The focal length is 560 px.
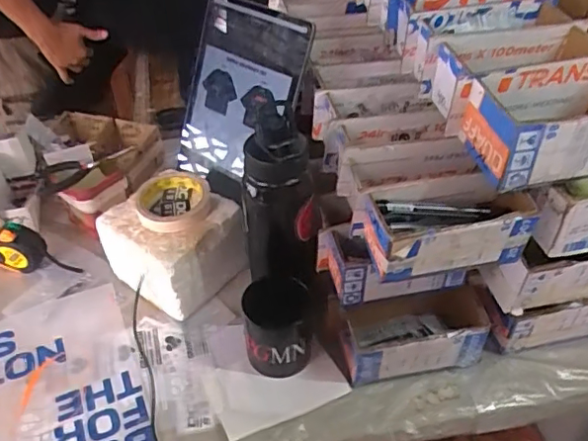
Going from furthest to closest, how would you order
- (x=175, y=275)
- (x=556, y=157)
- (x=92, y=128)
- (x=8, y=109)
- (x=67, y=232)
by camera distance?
(x=8, y=109) > (x=92, y=128) > (x=67, y=232) > (x=175, y=275) > (x=556, y=157)

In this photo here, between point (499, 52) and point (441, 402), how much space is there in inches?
15.65

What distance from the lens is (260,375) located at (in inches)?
26.19

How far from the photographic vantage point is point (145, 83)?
4.002 ft

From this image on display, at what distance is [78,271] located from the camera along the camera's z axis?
0.79 meters

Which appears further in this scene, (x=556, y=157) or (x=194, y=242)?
(x=194, y=242)

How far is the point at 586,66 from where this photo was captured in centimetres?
57.5

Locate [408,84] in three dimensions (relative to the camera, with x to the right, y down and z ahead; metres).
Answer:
(0.143, -0.170, 0.711)

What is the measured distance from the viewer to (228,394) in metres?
0.65

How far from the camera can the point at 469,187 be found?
0.58 metres

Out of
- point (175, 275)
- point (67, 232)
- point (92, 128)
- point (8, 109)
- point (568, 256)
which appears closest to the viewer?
point (568, 256)

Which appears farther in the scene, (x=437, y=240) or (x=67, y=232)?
(x=67, y=232)

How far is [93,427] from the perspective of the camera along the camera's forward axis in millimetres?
624

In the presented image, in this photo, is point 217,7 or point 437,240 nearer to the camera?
point 437,240

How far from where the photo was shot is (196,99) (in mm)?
757

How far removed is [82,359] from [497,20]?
0.65m

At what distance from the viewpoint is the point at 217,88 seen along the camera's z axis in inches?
28.67

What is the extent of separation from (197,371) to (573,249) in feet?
1.46

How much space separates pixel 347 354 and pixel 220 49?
1.337ft

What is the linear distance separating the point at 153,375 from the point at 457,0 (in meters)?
0.59

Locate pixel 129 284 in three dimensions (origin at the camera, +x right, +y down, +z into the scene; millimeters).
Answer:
(-223, 87, 757)

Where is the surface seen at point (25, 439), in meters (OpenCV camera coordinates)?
(-0.298, 0.243, 0.611)

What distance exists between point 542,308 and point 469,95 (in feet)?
0.86
